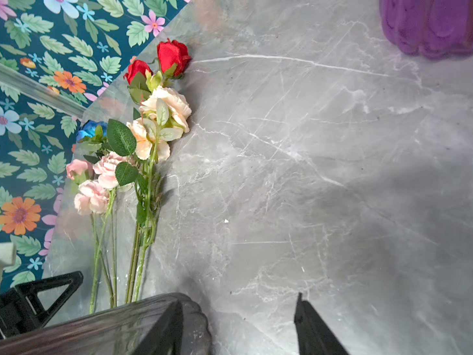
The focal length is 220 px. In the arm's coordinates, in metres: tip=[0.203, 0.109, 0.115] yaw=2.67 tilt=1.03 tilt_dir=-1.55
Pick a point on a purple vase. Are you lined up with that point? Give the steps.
Purple vase: at (435, 28)
Where the gripper would land if lowered straight down: (319, 298)
Offset right in the picture: about 0.115 m
Offset up in the picture: about 0.163 m
Picture right, in the arm's axes = (cos(yaw), sin(yaw)) = (cos(2.67), sin(2.67)) = (-0.891, 0.454)
Picture up, in the arm's axes = (-sin(yaw), cos(yaw)) = (-0.454, -0.891)
Move = offset right * picture right + offset up * picture up = 0.115 * (-0.891, 0.454) + 0.163 * (-0.454, -0.891) = (-0.176, -0.093) m
Goal = tip + move = (0.203, 0.109) + (-0.176, -0.093) = (0.027, 0.016) m
Distance to move = sqrt((-0.176)^2 + (-0.093)^2) = 0.199 m
Lined up (within 0.02 m)? 0.199 >= 0.02, so no
